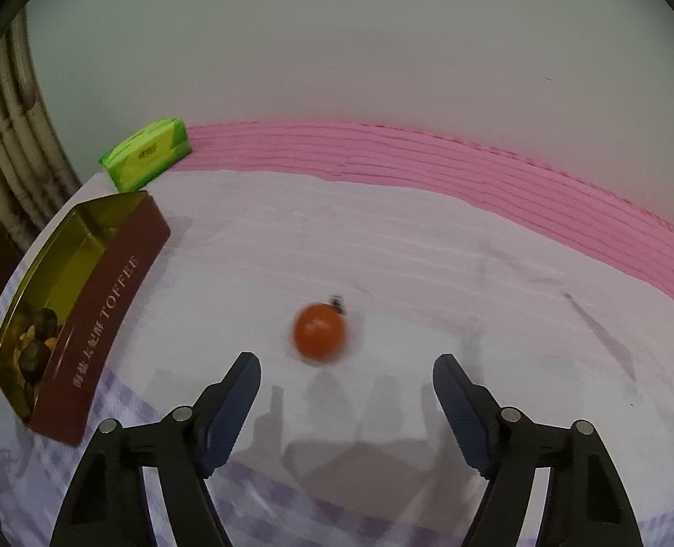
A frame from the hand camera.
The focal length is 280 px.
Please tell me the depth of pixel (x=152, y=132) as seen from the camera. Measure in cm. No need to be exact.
~31 centimeters.
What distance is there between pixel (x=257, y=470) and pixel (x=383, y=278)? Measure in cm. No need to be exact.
~15 centimeters.
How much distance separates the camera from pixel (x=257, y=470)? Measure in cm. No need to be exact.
~12 centimeters.
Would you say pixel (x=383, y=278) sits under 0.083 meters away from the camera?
No.
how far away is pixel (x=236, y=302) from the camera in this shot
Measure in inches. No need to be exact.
~8 inches.
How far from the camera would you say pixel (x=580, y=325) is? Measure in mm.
~147 millimeters.
